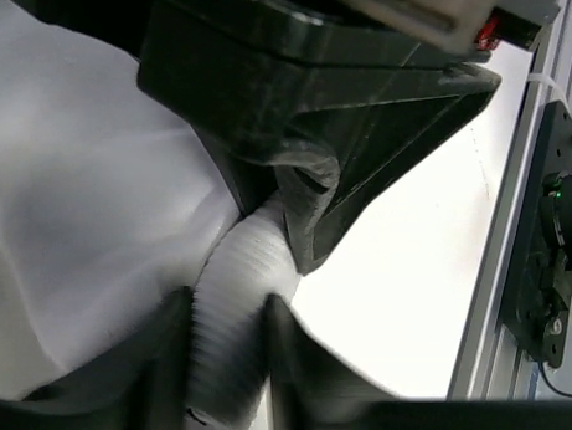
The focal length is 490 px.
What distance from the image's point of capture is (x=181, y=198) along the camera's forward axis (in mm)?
164

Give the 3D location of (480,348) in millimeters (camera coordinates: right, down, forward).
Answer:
(110, 76, 278)

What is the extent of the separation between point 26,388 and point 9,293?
26 millimetres

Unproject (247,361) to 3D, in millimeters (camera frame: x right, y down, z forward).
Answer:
(-10, 39, 129)

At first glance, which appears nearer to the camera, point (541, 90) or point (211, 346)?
point (211, 346)

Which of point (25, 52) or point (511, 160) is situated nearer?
point (25, 52)

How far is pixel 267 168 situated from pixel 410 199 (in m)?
0.131

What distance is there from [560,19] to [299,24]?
1.642 feet

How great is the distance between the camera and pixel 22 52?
5.36 inches

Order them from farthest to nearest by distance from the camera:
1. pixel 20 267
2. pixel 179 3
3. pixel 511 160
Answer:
1. pixel 511 160
2. pixel 20 267
3. pixel 179 3

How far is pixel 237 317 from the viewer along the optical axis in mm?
132

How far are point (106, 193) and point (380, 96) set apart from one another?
0.330 feet

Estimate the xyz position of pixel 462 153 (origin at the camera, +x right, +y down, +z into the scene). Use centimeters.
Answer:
(10.5, -3.6, 30.2)

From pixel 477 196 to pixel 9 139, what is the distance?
0.262m

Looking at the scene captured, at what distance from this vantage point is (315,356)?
9.3 cm

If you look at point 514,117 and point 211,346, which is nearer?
point 211,346

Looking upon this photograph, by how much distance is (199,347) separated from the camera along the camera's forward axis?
0.419ft

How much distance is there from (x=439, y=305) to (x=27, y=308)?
204mm

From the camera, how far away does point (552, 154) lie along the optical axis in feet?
1.207

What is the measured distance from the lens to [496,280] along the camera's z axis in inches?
11.87

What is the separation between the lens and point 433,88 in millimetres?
92

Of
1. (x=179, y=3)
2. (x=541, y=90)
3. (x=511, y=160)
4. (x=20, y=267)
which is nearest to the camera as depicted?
(x=179, y=3)

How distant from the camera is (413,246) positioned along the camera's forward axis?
25.2cm
